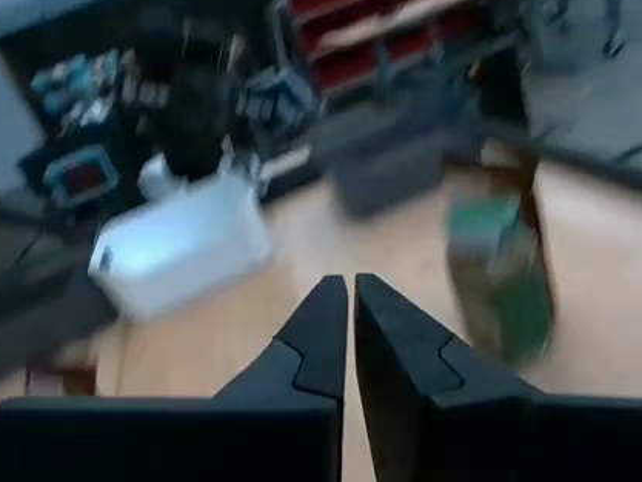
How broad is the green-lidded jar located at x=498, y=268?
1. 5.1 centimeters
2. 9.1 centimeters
1. 5.1 centimeters

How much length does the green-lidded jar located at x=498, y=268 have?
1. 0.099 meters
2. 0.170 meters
1. 0.099 meters

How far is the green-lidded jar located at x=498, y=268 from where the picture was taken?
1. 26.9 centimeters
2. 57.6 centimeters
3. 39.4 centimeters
1. 26.9 centimeters

